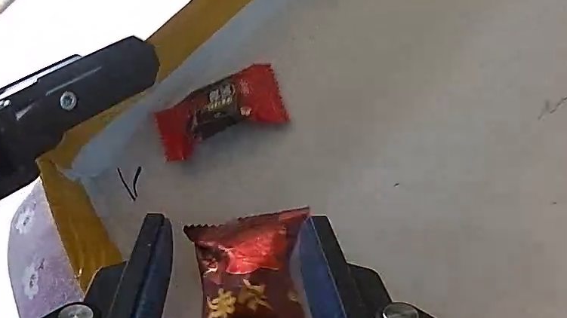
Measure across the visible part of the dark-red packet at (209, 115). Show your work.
Physical size ≈ 6.2 cm
Endpoints: (159, 134), (278, 90)
Size in pixels = √((278 − 159)² + (134 − 90)²) = 127 px
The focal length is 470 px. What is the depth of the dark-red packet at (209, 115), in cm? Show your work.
Distance = focal length × physical size ÷ size in pixels = 470 × 6.2 ÷ 127 = 22.9 cm
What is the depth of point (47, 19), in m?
2.252
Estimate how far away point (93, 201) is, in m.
0.227
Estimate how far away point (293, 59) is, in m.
0.232
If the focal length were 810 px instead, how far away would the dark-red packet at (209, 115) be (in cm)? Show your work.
Distance = focal length × physical size ÷ size in pixels = 810 × 6.2 ÷ 127 = 39.5 cm
